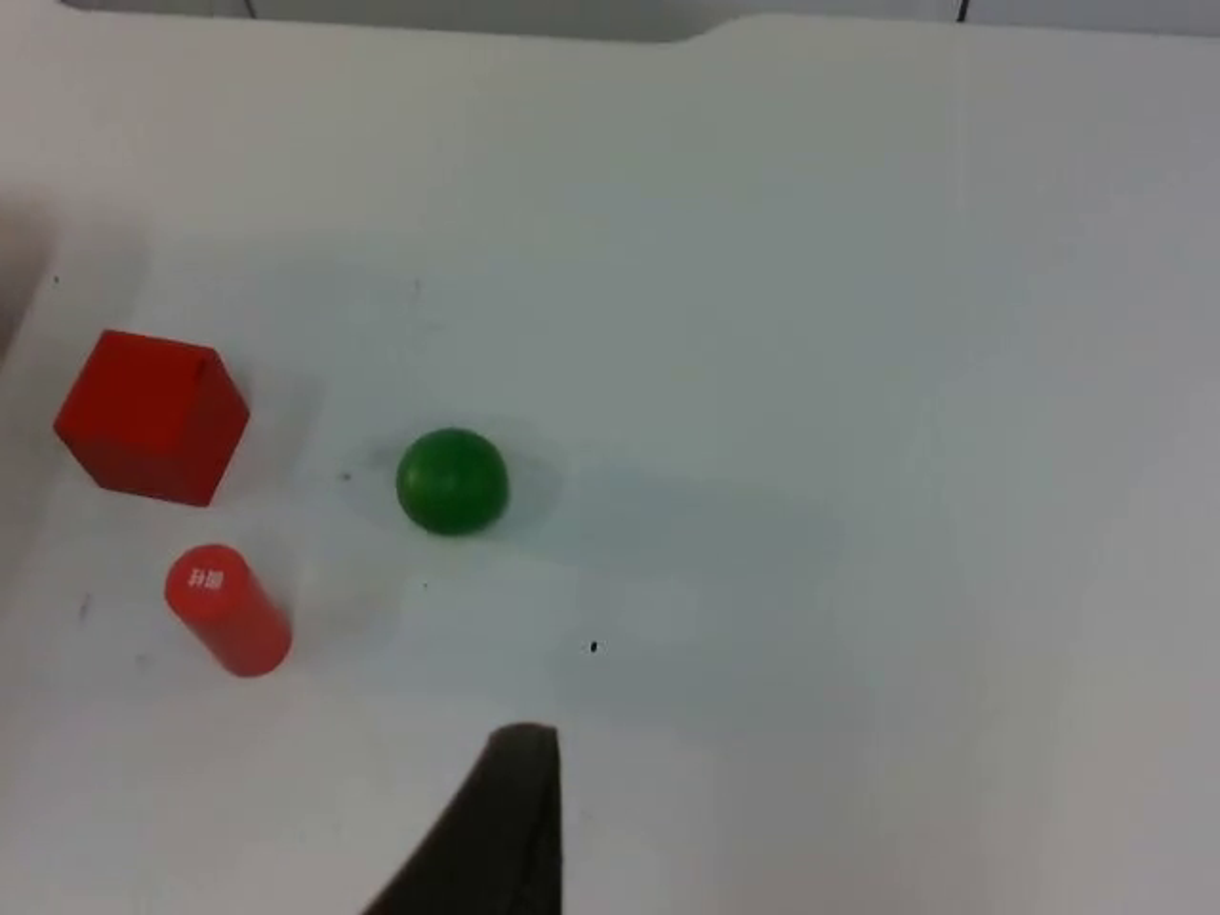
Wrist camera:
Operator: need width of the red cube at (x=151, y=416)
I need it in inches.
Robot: 2.7 in or so.
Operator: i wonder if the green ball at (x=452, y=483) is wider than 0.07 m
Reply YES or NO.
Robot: NO
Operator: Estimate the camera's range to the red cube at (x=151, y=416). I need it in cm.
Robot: About 45.0 cm from the camera.
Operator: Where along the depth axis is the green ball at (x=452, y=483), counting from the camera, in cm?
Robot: About 44.7 cm.
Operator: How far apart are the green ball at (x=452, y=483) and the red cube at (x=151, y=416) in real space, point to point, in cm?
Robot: roughly 11.9 cm
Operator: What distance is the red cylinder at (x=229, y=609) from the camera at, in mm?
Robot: Maybe 399 mm.
